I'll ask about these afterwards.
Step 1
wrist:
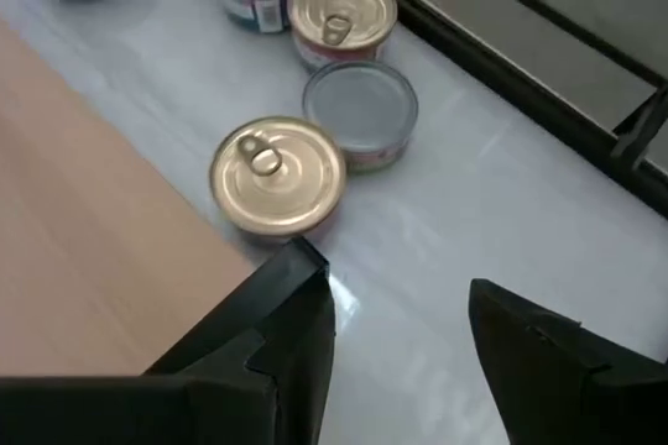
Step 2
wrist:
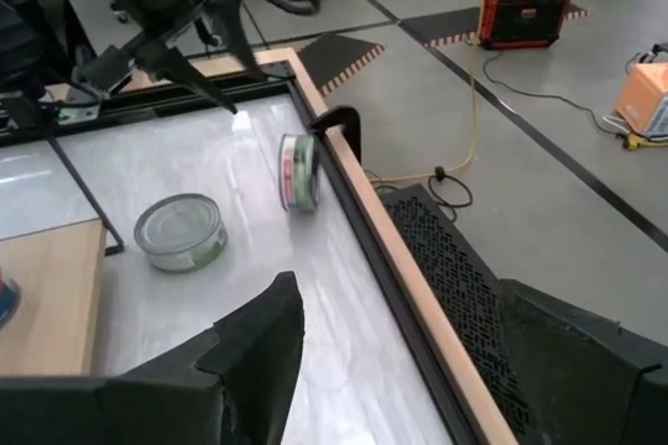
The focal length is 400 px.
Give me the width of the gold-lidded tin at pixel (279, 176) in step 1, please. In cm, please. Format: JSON {"estimate_cm": 8.2}
